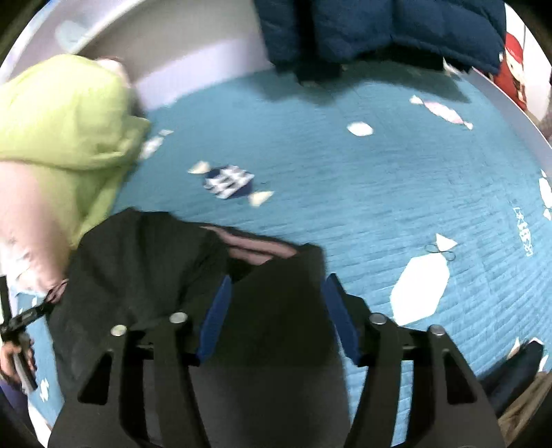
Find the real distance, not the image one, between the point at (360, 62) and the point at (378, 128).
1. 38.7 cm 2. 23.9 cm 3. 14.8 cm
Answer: 1. 38.7 cm
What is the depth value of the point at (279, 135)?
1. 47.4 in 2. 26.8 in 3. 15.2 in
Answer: 3. 15.2 in
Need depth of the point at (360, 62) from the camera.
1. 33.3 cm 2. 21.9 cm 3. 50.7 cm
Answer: 3. 50.7 cm
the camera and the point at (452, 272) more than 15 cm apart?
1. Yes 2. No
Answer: 1. Yes
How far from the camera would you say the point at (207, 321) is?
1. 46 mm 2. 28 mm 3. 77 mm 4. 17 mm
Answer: 3. 77 mm
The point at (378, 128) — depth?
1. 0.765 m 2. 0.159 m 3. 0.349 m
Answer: 3. 0.349 m
